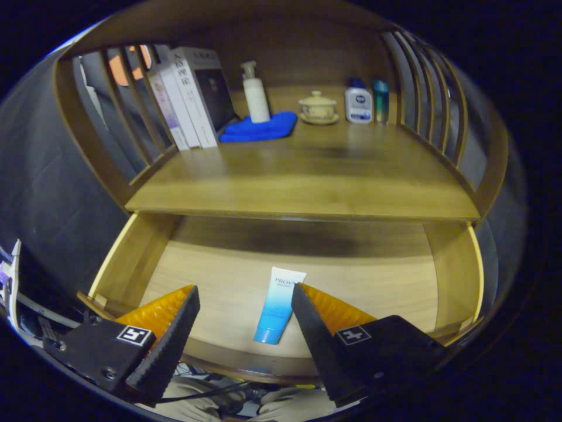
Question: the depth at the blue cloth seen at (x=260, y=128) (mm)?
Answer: 342 mm

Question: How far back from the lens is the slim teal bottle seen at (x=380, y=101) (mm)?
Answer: 326 mm

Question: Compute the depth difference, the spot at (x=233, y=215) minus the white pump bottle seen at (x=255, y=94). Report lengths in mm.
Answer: -127 mm

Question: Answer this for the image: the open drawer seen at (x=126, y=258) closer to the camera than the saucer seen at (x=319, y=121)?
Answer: Yep

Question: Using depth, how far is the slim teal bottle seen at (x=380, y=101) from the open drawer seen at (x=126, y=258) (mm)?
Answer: 629 mm

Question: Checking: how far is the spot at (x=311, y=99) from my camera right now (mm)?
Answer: 328 mm

